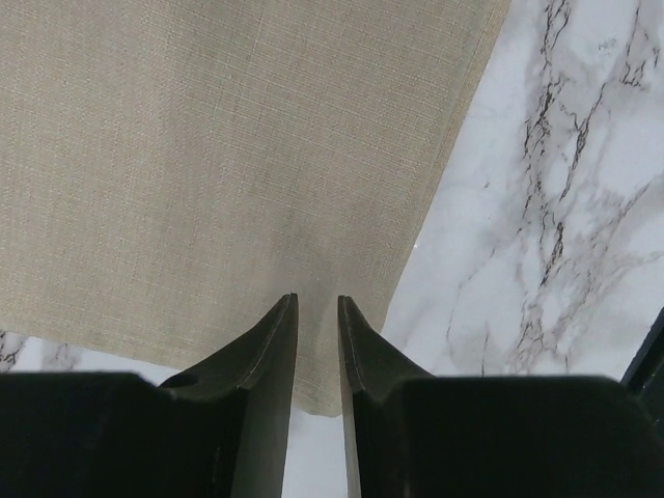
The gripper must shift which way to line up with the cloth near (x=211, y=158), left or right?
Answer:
left
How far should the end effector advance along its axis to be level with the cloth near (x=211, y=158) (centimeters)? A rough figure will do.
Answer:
5 centimetres
